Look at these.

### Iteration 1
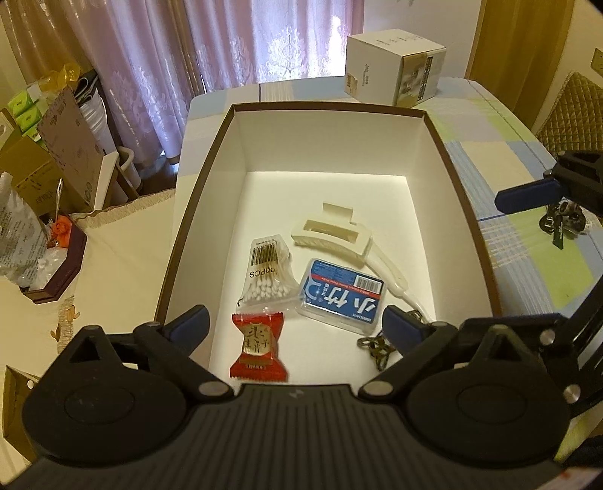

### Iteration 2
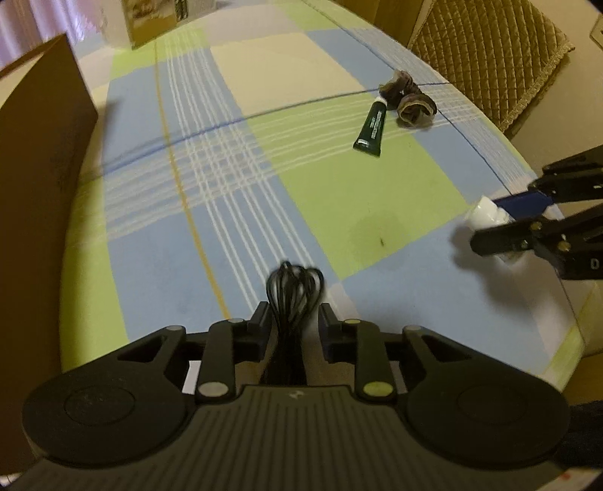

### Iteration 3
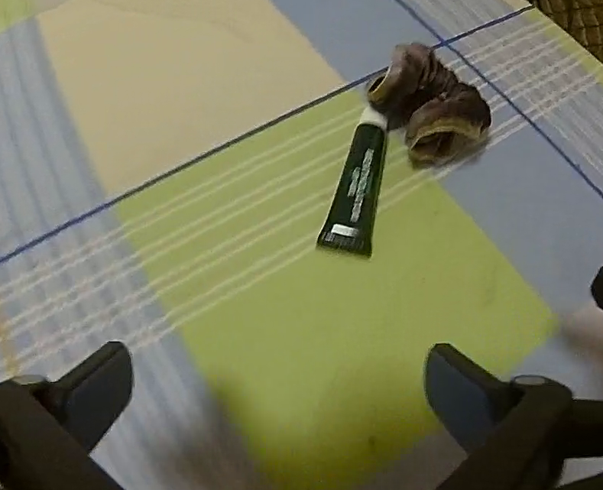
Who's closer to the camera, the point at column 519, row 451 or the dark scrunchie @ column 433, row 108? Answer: The point at column 519, row 451.
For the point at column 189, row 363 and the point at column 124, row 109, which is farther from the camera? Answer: The point at column 124, row 109.
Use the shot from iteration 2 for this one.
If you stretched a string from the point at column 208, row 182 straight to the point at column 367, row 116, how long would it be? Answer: ~164 mm.
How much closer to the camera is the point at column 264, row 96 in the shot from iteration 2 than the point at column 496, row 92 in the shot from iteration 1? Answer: 398 mm.
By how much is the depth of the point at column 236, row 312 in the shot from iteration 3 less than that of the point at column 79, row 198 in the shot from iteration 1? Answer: 522 mm.
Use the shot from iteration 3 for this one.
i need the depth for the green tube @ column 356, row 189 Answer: ~271 mm.
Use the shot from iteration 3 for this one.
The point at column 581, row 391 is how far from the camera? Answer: ~231 mm.
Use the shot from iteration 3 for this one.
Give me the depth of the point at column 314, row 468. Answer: ~218 mm.
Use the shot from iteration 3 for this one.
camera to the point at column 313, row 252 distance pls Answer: ~264 mm.
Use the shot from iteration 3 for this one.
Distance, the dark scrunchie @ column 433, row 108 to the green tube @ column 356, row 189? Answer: ~53 mm.
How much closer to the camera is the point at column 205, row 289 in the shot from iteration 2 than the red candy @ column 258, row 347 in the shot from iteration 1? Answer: 69 mm.
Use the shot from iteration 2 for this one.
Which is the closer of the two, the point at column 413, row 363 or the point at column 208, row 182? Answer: The point at column 413, row 363.
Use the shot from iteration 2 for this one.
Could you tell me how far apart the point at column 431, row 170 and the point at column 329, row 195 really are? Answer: ~108 mm.
